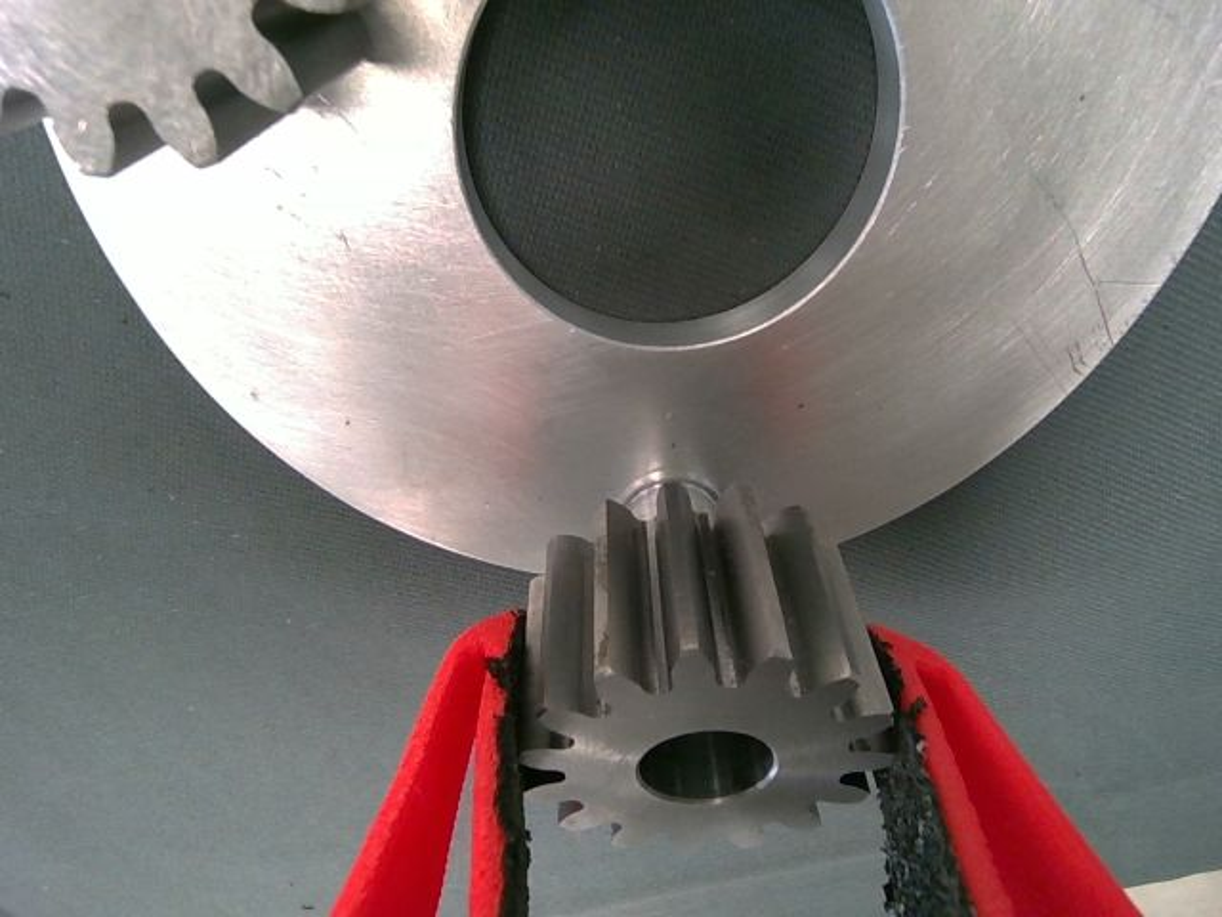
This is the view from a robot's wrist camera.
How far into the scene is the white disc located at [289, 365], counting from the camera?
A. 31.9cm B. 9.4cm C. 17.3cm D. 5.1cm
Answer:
B.
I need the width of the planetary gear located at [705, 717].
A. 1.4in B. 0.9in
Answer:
A.
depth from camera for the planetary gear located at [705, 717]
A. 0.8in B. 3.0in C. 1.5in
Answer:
B.
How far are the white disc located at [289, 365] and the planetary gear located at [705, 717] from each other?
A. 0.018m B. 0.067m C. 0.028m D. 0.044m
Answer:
B.
